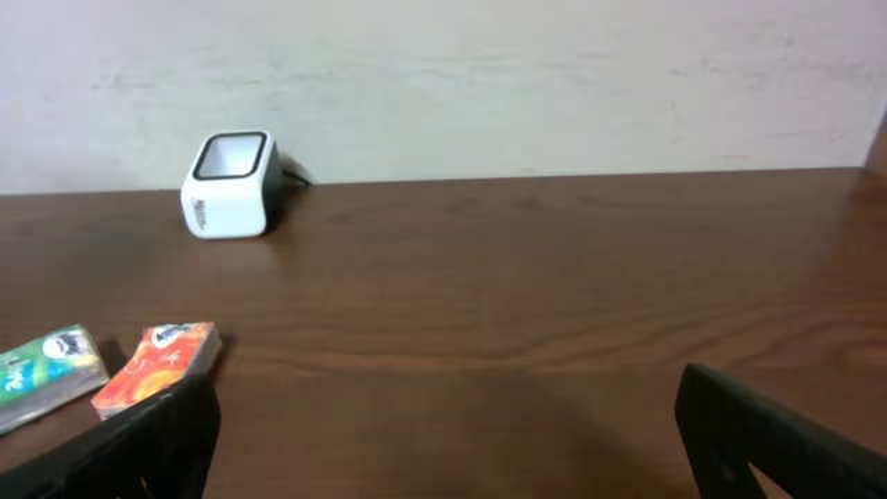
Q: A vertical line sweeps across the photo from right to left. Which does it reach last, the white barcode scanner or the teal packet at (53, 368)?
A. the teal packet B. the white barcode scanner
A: A
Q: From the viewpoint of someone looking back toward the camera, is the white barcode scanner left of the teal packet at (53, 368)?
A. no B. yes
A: B
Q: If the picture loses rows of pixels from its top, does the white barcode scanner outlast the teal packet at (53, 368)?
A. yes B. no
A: B
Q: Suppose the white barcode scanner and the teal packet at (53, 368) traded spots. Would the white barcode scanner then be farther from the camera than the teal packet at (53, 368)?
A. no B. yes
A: A
